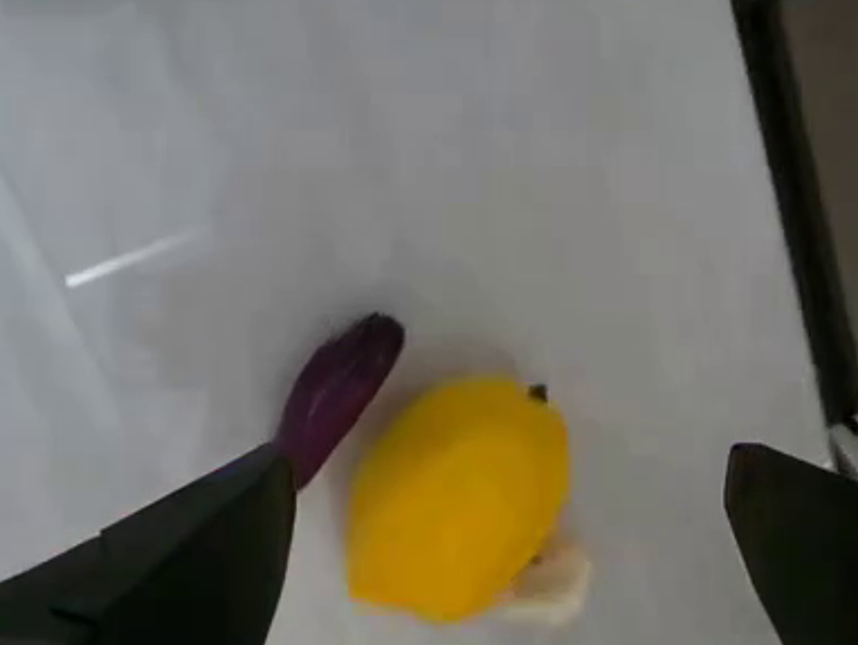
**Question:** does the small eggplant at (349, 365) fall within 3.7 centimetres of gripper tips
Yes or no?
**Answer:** No

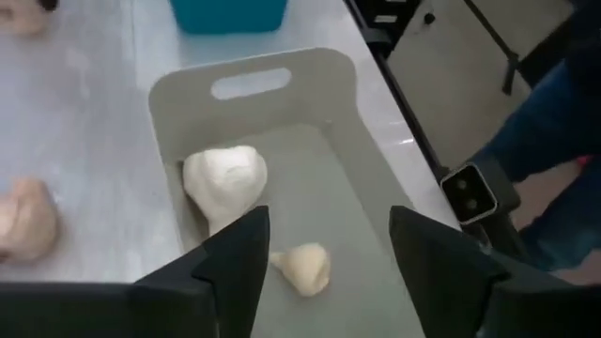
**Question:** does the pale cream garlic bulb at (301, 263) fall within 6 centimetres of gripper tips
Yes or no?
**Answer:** No

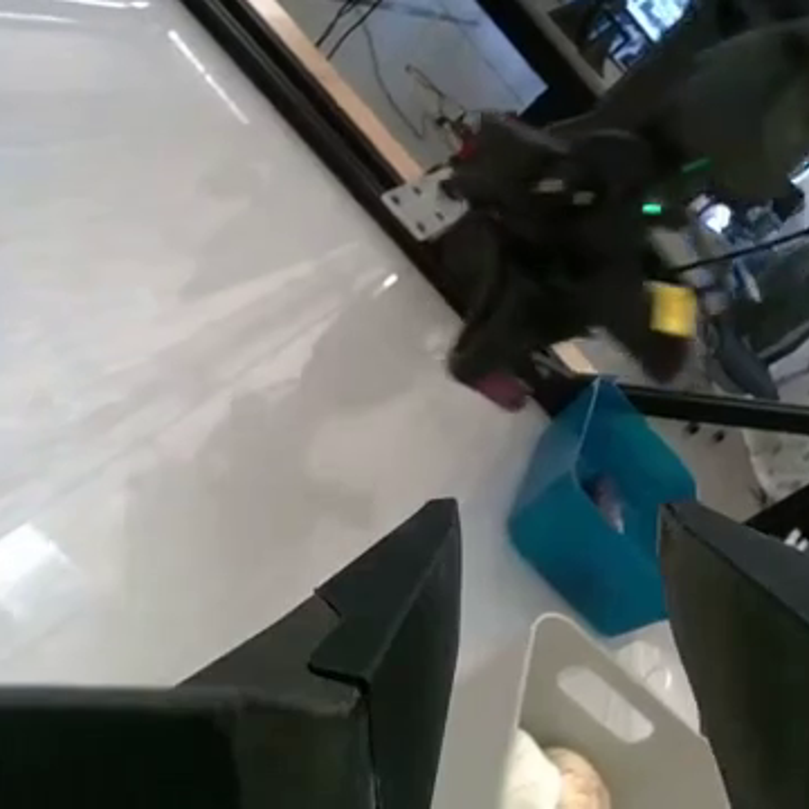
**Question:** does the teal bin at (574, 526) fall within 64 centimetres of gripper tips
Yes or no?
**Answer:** Yes

